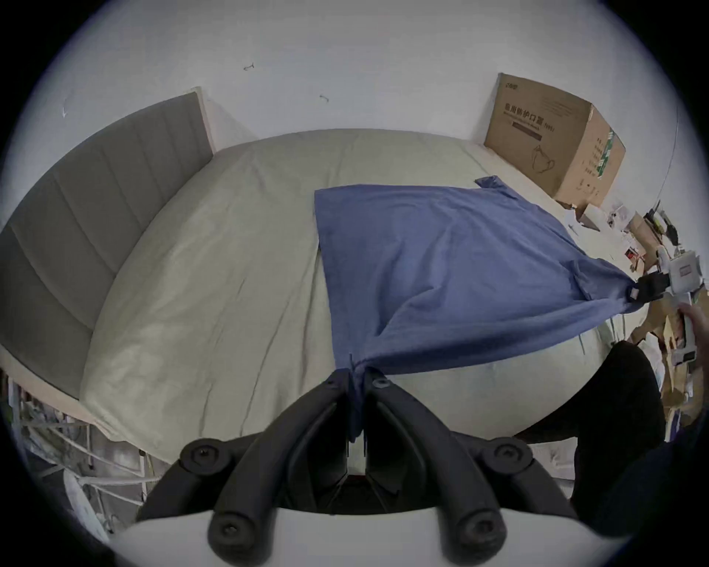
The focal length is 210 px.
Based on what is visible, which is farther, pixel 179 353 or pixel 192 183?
pixel 192 183

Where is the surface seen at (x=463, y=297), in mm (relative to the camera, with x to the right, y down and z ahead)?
(148, 18, 262)

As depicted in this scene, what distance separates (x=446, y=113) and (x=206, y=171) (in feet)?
3.833

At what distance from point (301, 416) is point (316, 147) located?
0.802 meters

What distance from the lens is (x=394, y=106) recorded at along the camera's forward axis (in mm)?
773

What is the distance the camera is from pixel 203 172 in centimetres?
59.9

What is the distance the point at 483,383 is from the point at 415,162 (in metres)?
0.614

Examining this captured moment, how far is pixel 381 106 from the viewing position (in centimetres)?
77.0

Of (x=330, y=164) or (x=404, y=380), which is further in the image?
(x=330, y=164)

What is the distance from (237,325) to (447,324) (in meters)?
0.263

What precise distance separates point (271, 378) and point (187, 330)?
0.503 feet

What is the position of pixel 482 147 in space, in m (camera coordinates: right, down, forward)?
(0.700, -0.752, 0.851)

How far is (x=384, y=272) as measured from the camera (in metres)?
0.288

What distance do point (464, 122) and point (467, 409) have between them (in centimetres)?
131.0

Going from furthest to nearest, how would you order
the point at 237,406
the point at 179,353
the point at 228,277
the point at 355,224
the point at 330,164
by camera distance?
the point at 330,164
the point at 355,224
the point at 228,277
the point at 179,353
the point at 237,406

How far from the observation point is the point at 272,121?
76.0cm

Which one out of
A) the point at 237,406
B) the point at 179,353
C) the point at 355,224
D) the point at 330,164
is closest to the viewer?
the point at 237,406

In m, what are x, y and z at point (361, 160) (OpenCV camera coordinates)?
(0.020, -0.364, 0.550)

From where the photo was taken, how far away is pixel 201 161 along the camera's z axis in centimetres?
65.6

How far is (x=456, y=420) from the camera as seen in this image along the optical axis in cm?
17.8

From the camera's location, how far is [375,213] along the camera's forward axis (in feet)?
1.240

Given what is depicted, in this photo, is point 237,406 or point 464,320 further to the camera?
point 464,320

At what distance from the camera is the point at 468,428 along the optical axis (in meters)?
0.172
